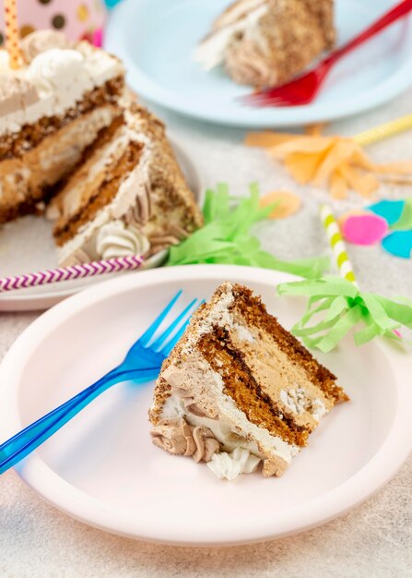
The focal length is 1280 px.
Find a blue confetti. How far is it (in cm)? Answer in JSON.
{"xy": [388, 210], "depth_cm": 72.2}
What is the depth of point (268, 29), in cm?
82.1
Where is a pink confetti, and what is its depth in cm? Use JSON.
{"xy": [364, 229], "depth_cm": 70.7}
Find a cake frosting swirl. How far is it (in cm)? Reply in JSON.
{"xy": [185, 439], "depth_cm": 56.0}
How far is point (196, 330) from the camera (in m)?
0.555
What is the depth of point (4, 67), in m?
0.683
